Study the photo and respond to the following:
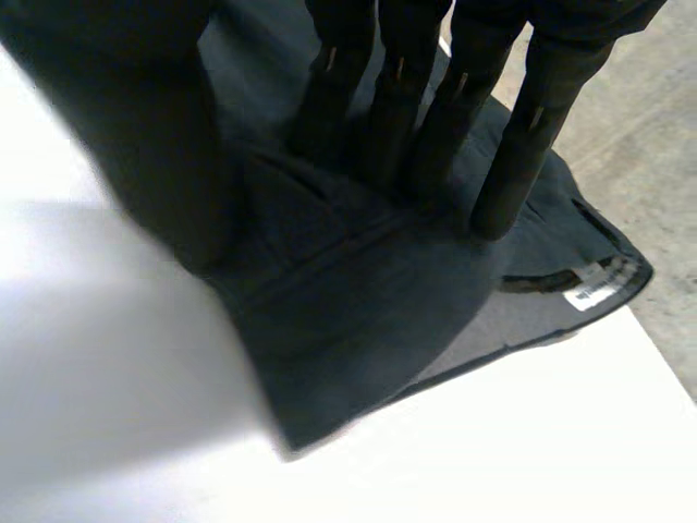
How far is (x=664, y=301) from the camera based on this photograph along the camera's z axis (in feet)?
1.756

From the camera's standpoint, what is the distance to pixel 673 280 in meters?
0.530

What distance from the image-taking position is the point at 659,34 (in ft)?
1.829

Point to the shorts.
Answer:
(359, 295)

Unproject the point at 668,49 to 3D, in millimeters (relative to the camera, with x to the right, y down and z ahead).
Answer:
(418, -269, 550)

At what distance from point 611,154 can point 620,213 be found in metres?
0.083

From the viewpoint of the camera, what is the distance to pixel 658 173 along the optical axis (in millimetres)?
548

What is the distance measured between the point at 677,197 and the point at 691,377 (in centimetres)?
22.1

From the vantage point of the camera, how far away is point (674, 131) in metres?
0.539

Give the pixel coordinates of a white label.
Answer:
(592, 292)

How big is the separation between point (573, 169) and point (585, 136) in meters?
0.048

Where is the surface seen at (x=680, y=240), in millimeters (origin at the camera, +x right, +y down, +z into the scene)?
(417, -22, 528)

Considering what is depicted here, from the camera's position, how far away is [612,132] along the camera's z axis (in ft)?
1.925

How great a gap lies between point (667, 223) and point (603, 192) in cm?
8.6

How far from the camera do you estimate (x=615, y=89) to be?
0.588 m

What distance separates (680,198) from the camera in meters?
0.530
